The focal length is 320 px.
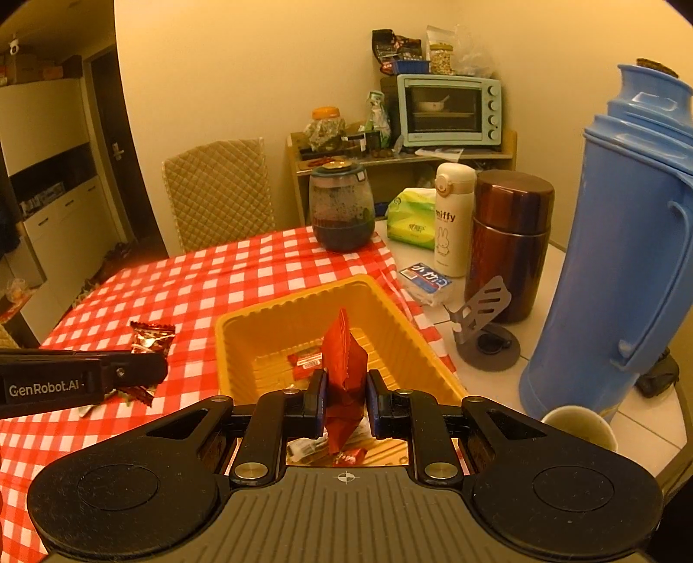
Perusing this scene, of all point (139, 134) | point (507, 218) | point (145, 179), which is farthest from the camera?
point (145, 179)

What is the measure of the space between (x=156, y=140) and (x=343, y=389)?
1.568 m

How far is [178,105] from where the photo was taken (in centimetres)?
111.5

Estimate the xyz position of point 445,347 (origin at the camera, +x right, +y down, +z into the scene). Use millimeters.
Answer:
(129, 62, 400)

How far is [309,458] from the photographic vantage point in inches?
10.76

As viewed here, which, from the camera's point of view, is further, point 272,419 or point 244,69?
point 244,69

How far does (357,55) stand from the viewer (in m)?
1.131

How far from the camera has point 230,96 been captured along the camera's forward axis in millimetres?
1147

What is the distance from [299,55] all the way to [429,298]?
4.169 ft

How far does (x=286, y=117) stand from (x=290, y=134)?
0.085 m

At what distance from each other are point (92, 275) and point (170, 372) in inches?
105.54

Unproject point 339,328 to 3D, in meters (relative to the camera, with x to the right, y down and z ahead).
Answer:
(-0.002, 0.012, 0.133)

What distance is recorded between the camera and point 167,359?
1.403 ft

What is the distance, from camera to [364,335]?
17.09 inches

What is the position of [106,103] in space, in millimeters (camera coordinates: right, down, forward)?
(-2326, -1910, 2059)

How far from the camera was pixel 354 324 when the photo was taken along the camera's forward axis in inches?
17.54

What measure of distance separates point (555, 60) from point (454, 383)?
43.76 inches

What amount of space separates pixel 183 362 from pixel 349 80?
52.23 inches

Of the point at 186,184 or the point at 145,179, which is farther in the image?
the point at 145,179

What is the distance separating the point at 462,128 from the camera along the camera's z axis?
111.2cm

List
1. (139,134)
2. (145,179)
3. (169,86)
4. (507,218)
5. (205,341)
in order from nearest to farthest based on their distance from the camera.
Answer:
(507,218) → (205,341) → (169,86) → (139,134) → (145,179)

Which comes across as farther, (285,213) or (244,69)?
(285,213)

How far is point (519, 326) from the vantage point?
0.414 meters
